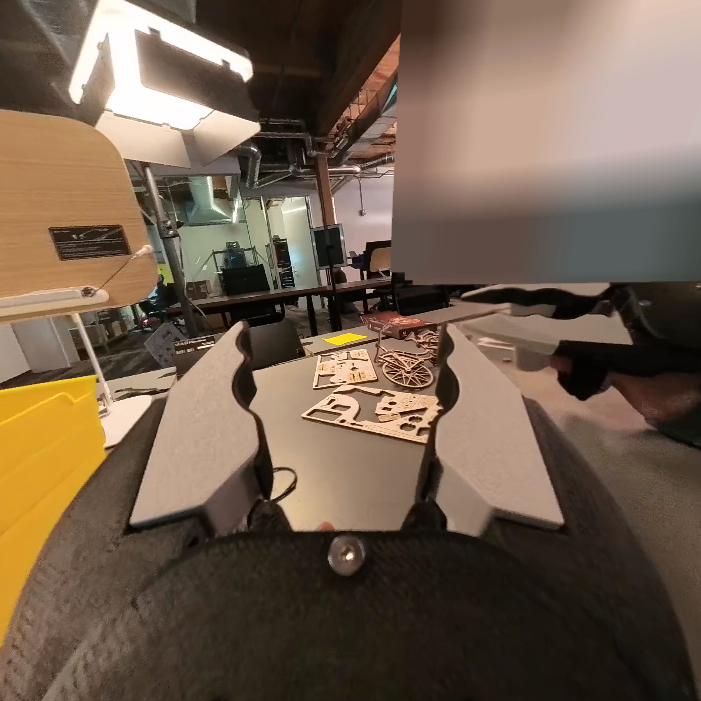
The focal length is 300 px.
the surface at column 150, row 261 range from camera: 392 mm
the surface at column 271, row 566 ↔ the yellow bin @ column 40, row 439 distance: 206 mm
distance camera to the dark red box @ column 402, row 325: 641 mm
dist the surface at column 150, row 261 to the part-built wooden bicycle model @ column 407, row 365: 369 mm
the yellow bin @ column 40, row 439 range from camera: 171 mm
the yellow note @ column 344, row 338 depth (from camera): 691 mm
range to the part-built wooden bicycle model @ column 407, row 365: 410 mm
